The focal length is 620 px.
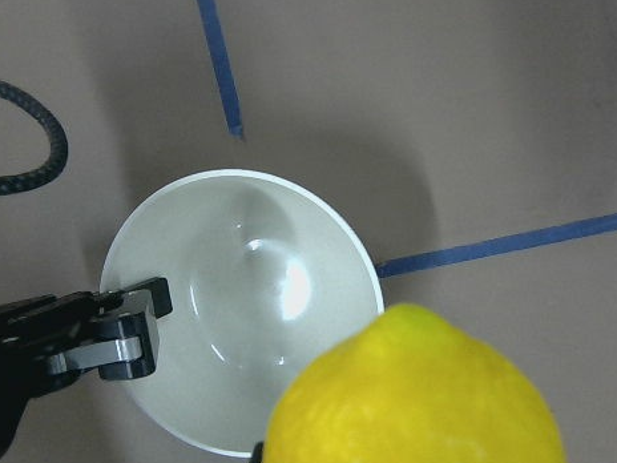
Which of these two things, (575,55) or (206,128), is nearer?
(575,55)

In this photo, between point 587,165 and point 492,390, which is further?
point 587,165

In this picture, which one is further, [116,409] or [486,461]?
[116,409]

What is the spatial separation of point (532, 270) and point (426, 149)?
3.83 inches

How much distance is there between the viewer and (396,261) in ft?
1.23

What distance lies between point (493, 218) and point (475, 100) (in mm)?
70

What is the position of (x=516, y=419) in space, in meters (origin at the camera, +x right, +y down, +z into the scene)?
(0.036, 0.033, 0.105)

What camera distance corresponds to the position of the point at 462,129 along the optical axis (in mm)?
358

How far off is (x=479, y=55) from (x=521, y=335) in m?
0.17

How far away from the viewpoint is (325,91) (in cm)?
36.6

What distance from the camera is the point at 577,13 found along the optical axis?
1.115ft

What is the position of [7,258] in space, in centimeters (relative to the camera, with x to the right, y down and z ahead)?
(-19.2, 1.8, 40.9)

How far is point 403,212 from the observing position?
0.37 m

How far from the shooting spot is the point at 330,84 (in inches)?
14.36

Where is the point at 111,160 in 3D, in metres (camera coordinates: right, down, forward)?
(-0.121, -0.043, 0.390)

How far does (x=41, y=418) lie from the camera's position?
1.393 ft

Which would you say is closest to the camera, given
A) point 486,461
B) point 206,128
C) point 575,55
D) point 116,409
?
point 486,461

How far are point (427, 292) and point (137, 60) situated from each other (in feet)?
0.73

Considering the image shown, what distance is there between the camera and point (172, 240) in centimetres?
35.6

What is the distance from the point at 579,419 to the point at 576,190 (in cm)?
14.4

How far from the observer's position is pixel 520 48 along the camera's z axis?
0.35 meters

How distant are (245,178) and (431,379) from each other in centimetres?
22.3

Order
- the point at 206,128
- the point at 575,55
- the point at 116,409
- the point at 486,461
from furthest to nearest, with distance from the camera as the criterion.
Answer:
the point at 116,409
the point at 206,128
the point at 575,55
the point at 486,461
